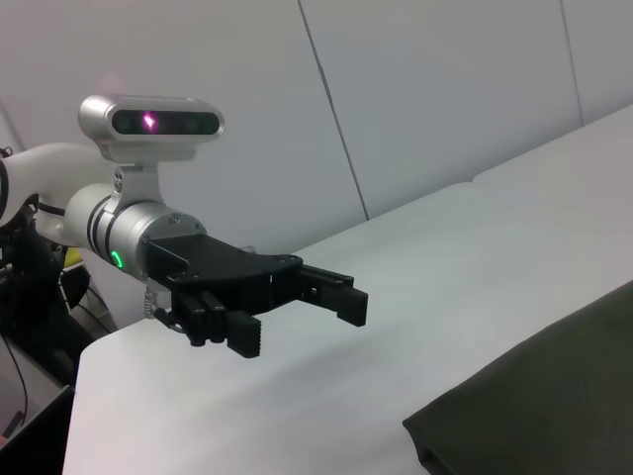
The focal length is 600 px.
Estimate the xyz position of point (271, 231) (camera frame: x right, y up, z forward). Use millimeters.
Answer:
(-76, 14, 905)

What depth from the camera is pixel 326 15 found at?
2.698 ft

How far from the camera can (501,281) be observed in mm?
598

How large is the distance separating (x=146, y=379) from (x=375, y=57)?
53.2 cm

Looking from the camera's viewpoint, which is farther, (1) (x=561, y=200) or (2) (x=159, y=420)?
(1) (x=561, y=200)

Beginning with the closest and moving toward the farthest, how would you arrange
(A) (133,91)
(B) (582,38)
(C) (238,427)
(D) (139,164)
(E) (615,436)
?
1. (E) (615,436)
2. (D) (139,164)
3. (C) (238,427)
4. (A) (133,91)
5. (B) (582,38)

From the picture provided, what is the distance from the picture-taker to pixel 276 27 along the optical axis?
2.651ft

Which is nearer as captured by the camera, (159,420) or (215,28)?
(159,420)

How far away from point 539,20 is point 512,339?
0.616 m

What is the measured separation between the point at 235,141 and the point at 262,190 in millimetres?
83

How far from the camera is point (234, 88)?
2.687ft

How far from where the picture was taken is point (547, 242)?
2.102 feet

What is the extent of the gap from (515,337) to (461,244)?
23.1 cm

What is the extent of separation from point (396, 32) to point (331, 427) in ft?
1.949

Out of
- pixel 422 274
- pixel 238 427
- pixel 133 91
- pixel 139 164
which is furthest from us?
pixel 133 91

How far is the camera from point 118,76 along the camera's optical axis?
77.3 cm

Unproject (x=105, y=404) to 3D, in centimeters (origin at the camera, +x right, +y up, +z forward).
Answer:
(-23.0, -17.4, 64.2)

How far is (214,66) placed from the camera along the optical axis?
31.56 inches

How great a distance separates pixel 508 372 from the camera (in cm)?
43.7

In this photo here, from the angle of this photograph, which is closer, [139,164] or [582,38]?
[139,164]

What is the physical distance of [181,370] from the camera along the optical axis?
2.162 feet

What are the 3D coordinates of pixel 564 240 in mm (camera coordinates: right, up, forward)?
(253, -1, 632)

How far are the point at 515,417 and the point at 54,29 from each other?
67.5cm
